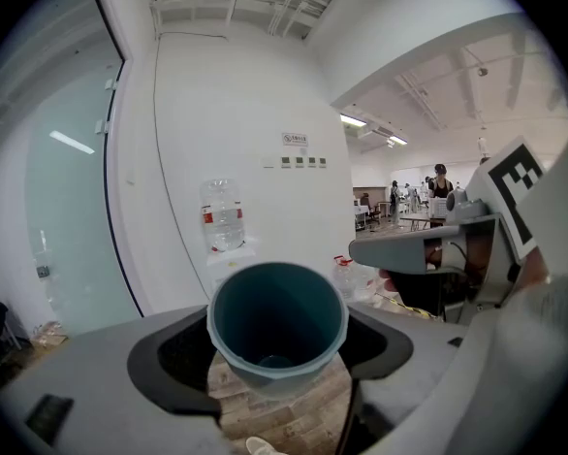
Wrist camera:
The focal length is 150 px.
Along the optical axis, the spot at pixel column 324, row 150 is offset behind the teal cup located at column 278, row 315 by 1.298 meters.
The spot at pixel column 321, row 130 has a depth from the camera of 1.372 meters.
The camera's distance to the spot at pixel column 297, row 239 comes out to 1.348 meters.
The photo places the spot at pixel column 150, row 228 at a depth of 0.824 meters.
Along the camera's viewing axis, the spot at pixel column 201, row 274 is 1.006 meters out.
